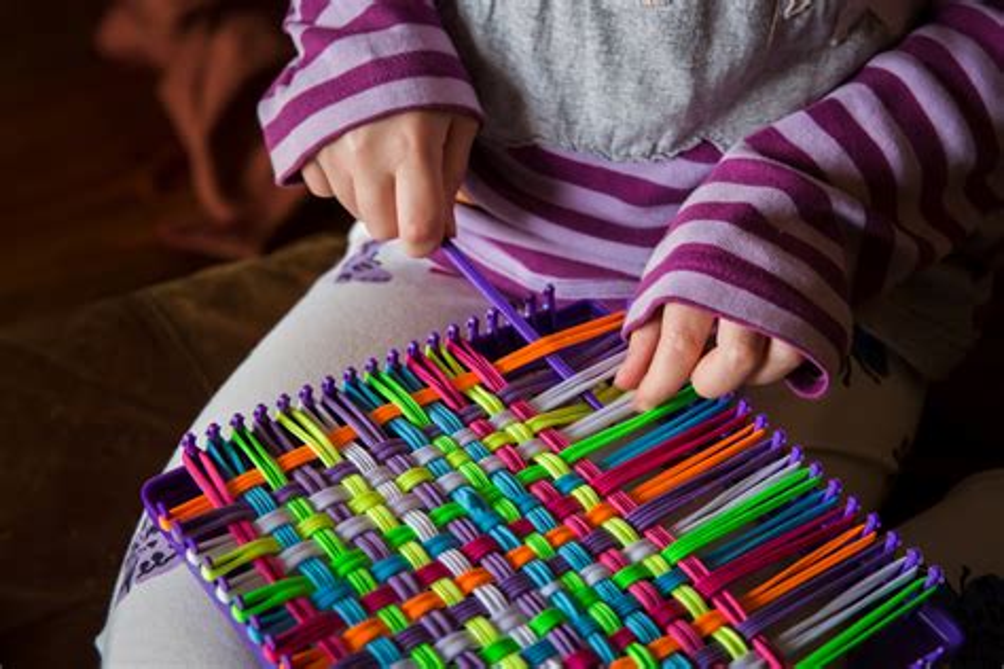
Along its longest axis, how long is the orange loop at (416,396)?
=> 6.5 inches
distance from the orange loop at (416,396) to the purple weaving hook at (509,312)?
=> 1.9 inches
